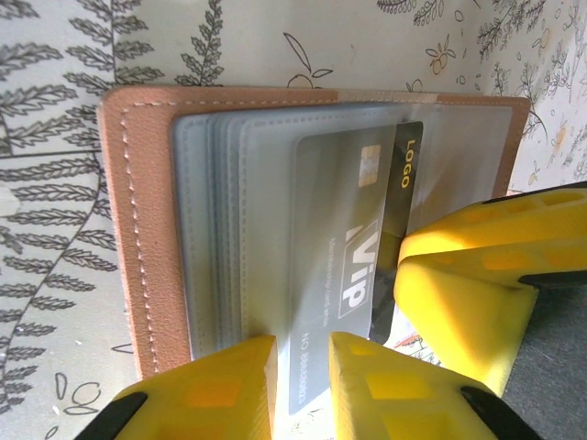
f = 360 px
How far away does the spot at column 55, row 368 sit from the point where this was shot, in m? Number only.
0.074

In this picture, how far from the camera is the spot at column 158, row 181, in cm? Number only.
6.9

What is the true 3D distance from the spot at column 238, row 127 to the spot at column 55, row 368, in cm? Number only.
6.3

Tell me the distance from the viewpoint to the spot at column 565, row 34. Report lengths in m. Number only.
0.192

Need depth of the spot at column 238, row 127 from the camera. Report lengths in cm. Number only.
7.0

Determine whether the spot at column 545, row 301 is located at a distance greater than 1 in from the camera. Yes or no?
Yes

